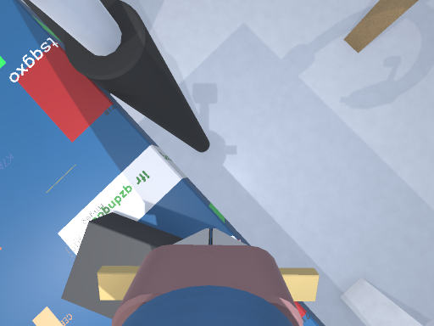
| distance the box located at x=109, y=248 to the spot at x=395, y=234 | 53 in |
| lens-to-spot at x=337, y=258 distance | 39 in |
| the spot at x=42, y=164 / the spot at x=374, y=113 distance | 53 in |
| distance from camera to the box located at x=109, y=248 | 7 in |
| the spot at x=137, y=232 / the spot at x=287, y=54 distance | 47 in |
| range to the spot at x=395, y=234 | 39 in |
| closer one (the spot at x=137, y=232, the spot at x=42, y=164) | the spot at x=137, y=232 |
